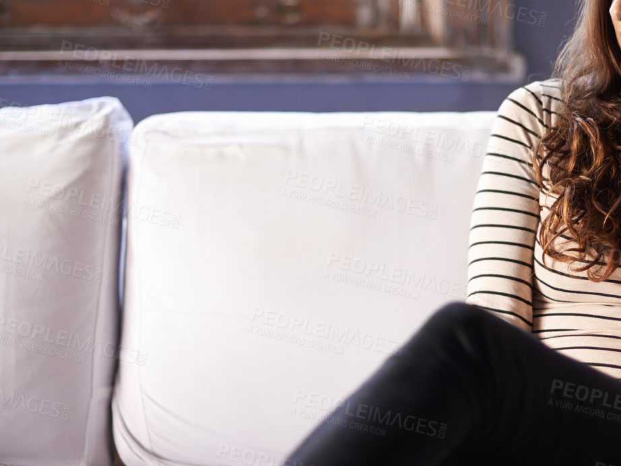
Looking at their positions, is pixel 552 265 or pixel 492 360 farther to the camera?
pixel 552 265

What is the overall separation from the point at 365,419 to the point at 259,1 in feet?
4.66

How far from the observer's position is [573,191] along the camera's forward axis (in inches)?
47.5

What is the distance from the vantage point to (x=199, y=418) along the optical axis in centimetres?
135

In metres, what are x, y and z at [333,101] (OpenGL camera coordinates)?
(0.05, 0.28, -1.97)

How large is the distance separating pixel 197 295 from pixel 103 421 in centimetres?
25

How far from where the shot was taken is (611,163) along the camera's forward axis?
4.02ft

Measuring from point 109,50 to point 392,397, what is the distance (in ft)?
4.44

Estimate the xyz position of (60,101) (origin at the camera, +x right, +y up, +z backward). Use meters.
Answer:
(-0.51, 0.27, -1.96)

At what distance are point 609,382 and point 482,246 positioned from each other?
369 mm

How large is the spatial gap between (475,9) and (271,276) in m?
0.91

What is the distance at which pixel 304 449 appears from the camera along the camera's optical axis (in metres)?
0.82

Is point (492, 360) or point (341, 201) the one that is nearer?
point (492, 360)

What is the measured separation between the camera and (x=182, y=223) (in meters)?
1.39

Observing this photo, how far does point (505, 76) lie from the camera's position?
1983 millimetres

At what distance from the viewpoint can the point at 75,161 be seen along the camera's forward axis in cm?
141

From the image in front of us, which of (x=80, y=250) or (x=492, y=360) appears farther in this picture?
(x=80, y=250)

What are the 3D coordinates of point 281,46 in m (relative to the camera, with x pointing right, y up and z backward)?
(-0.06, 0.40, -2.03)

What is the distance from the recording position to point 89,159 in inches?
55.9

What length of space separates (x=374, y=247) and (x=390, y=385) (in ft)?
1.67

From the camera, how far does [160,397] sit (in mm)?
1373
